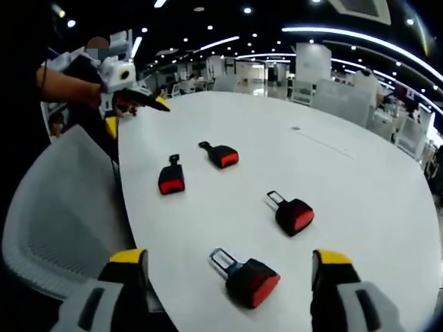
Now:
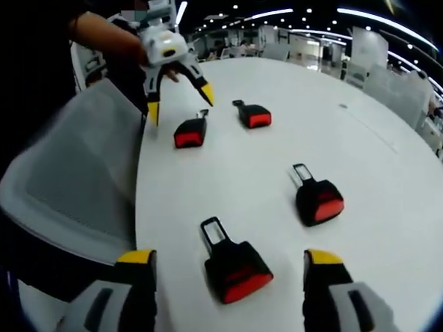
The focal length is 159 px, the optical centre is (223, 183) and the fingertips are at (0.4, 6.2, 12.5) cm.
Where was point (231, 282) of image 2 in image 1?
[253, 288]
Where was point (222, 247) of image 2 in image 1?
[236, 267]
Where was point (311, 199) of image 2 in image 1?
[289, 216]
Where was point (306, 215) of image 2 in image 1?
[288, 229]
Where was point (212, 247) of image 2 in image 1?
[225, 270]
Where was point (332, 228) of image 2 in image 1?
[310, 233]
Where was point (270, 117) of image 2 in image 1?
[237, 155]
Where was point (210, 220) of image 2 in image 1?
[215, 251]
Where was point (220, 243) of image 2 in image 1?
[230, 266]
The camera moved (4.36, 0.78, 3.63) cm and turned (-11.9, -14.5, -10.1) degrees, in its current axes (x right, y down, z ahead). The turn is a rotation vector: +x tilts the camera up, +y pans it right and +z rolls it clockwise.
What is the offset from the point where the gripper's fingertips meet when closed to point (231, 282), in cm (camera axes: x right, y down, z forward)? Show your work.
Same point in image 1: (253, 288)
Lens distortion: noticeable, but triangulation still works here
With the camera's turn undone = (253, 288) rotated by (11.9, 14.5, 10.1) degrees = (276, 257)
Parallax in x = 276 − 231 = 45 px
Pixels from centre = 276 − 223 = 53 px
Depth = (focal length × move right − pixels from centre × move ahead) ÷ parallax = (159 × 4.36 − 53 × 3.63) ÷ 45 = (693.24 − 192.39) ÷ 45 = 500.85 ÷ 45 = 11.1 cm
Right of the camera ≈ 0.7 cm
Down from the camera ≈ 8.0 cm
Offset = (right, down, depth) − fingertips = (0.7, 8.0, 11.1) − (0.4, 6.2, 12.5) = (0.3, 1.8, -1.4) cm
Between the fingers? maybe
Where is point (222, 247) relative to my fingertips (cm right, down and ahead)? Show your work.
Same point in image 1: (236, 267)
Lens distortion: noticeable, but triangulation still works here
With the camera's turn undone = (236, 267) rotated by (11.9, 14.5, 10.1) degrees = (263, 235)
Parallax in x = 263 − 222 = 41 px
Pixels from centre = 263 − 223 = 40 px
Depth = (focal length × move right − pixels from centre × move ahead) ÷ parallax = (159 × 4.36 − 40 × 3.63) ÷ 41 = (693.24 − 145.2) ÷ 41 = 548.04 ÷ 41 = 13.4 cm
Right of the camera ≈ 0.0 cm
Down from the camera ≈ 5.6 cm
Offset = (right, down, depth) − fingertips = (0.0, 5.6, 13.4) − (0.4, 6.2, 12.5) = (-0.4, -0.6, 0.9) cm
Between the fingers? maybe
